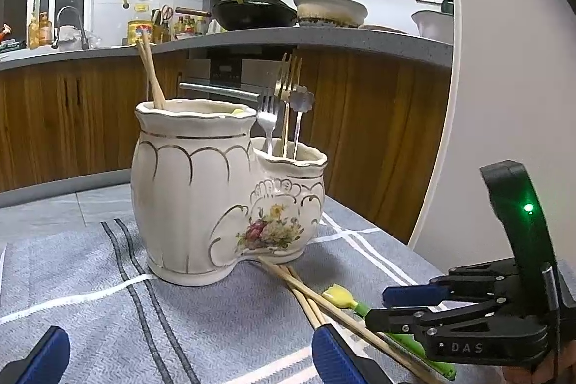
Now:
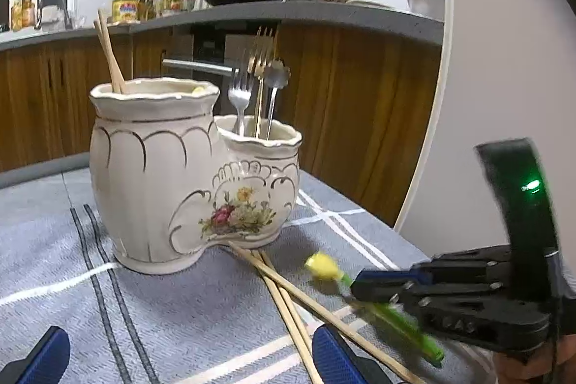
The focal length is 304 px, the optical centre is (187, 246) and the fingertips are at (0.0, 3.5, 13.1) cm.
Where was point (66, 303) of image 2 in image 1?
[104, 311]
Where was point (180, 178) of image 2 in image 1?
[223, 193]
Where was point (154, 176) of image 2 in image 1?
[199, 190]
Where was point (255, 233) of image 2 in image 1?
[284, 249]
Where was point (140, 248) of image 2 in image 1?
[179, 259]
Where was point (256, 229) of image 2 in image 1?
[285, 245]
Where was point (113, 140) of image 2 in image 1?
[160, 155]
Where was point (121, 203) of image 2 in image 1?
[164, 215]
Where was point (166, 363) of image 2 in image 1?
[207, 368]
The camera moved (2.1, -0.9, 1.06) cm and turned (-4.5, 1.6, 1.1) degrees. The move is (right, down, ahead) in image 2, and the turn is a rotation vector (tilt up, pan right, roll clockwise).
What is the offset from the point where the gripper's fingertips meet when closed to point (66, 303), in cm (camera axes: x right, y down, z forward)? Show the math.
In image 1: (104, 311)
Lens distortion: too large to triangulate
Depth ≈ 20.1 cm
Right of the camera ≈ -8.6 cm
Down from the camera ≈ 4.1 cm
From the fingertips = (right, down, depth) − fingertips = (-8.6, 4.1, 20.1) − (0.0, 3.5, 13.1) = (-8.6, 0.6, 7.0) cm
Between the fingers? no
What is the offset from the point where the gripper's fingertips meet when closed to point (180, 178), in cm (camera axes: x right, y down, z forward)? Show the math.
In image 1: (223, 193)
Lens distortion: small
Without the rotation = (223, 193) rotated by (4.5, -1.6, -1.1) degrees = (214, 168)
Disparity in x = 214 − 180 = 34 px
Pixels from centre = 214 − 187 = 27 px
Depth = (focal length × move right − pixels from centre × move ahead) ÷ disparity = (304 × 2.1 − 27 × 1.06) ÷ 34 = (638.4 − 28.62) ÷ 34 = 609.78 ÷ 34 = 17.9 cm
Right of the camera = (x − centre x) × depth ÷ focal length = (180 − 187) × 17.9 ÷ 304 = -0.4 cm
Down from the camera = (y − centre y) × depth ÷ focal length = (178 − 246) × 17.9 ÷ 304 = -4.0 cm
From the fingertips = (right, down, depth) − fingertips = (-0.4, -4.0, 17.9) − (0.0, 3.5, 13.1) = (-0.4, -7.5, 4.8) cm
Between the fingers? no
